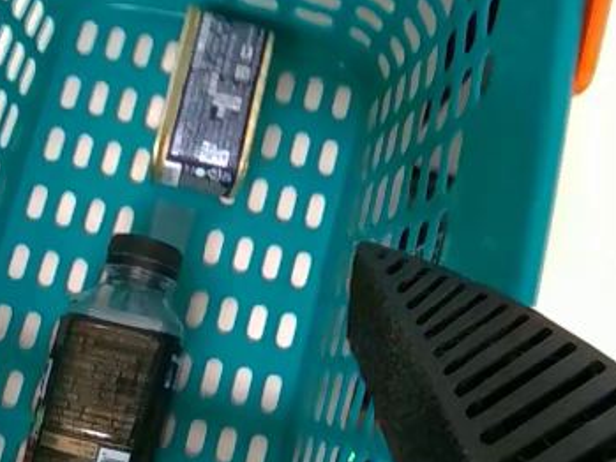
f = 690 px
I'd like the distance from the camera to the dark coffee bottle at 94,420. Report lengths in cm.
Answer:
approximately 31.5 cm
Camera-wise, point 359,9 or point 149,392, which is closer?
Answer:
point 149,392
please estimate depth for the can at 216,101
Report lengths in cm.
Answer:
approximately 37.8 cm
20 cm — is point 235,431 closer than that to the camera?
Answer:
no
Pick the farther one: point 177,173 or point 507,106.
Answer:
point 177,173
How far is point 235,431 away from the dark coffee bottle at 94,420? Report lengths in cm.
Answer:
approximately 10.3 cm
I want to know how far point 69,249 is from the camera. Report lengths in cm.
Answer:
approximately 40.0 cm
